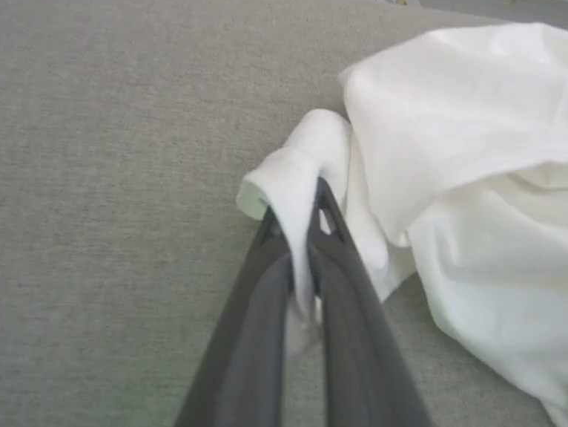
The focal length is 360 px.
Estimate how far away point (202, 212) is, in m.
0.165
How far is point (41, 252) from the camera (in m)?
0.145
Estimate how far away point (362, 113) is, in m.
0.153
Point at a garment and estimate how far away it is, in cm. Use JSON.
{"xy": [545, 162], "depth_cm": 11.9}
